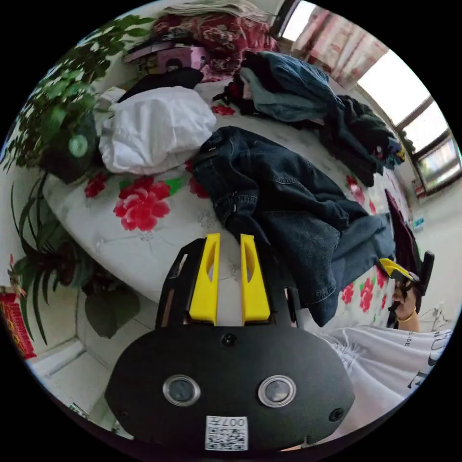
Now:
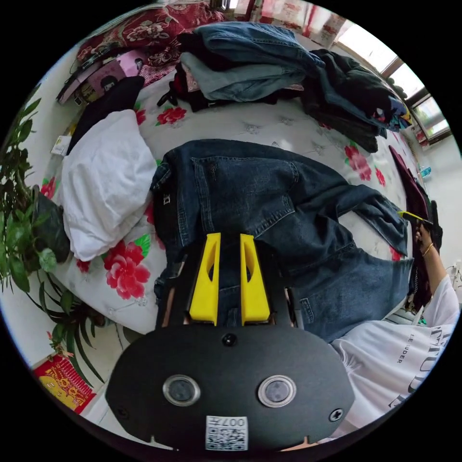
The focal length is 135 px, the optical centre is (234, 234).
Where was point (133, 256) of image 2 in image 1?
[157, 192]
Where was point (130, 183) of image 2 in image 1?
[198, 127]
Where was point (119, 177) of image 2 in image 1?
[191, 119]
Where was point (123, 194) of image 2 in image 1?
[190, 131]
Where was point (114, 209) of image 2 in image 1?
[177, 137]
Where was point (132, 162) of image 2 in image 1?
[202, 117]
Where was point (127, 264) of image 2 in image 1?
[148, 198]
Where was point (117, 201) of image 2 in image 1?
[183, 132]
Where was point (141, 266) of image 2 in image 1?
[163, 202]
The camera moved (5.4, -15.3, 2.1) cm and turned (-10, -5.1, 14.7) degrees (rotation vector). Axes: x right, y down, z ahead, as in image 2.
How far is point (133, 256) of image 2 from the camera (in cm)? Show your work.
Same point in image 1: (157, 192)
Lens distortion: too large to triangulate
Estimated depth ≈ 25.9 cm
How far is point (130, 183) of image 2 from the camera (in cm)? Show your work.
Same point in image 1: (198, 127)
Lens distortion: too large to triangulate
Estimated depth ≈ 17.5 cm
